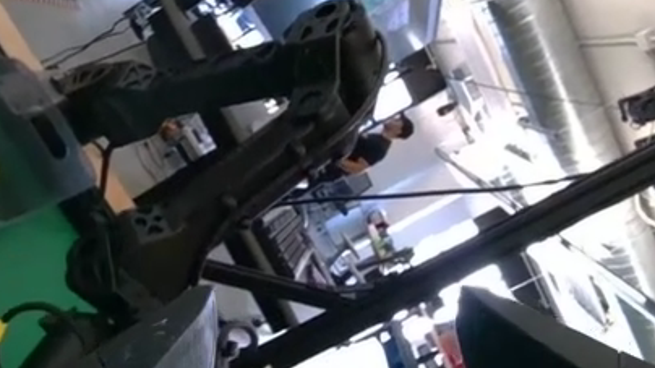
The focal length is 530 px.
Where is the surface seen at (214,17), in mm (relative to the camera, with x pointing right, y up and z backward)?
(-230, 335, -1071)

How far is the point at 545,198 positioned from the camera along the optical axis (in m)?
0.610

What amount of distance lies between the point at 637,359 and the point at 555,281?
5.248m

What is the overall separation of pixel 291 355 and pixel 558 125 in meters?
4.100

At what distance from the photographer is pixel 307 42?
42.3 centimetres

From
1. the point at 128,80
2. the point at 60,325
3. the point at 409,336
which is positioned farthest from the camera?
the point at 409,336

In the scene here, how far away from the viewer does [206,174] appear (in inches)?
14.71

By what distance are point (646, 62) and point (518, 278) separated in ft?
6.811

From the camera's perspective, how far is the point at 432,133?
15.649 ft

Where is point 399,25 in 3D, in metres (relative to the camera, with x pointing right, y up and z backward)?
(0.171, 0.384, -1.328)

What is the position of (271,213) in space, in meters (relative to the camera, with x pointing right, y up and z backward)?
(-0.122, -0.064, -1.123)

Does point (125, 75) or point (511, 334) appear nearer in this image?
point (511, 334)

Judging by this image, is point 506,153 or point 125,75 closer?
point 125,75

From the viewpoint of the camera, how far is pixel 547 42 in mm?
3957

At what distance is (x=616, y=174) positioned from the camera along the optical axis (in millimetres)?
599

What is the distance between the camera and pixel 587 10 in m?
3.867

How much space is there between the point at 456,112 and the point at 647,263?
1.925 m

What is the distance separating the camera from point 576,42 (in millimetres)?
4006

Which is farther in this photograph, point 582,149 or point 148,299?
point 582,149

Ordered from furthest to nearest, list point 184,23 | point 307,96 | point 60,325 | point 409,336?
1. point 409,336
2. point 184,23
3. point 307,96
4. point 60,325

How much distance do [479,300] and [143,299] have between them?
11.40 inches

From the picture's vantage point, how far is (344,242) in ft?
14.183

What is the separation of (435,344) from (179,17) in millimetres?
3817
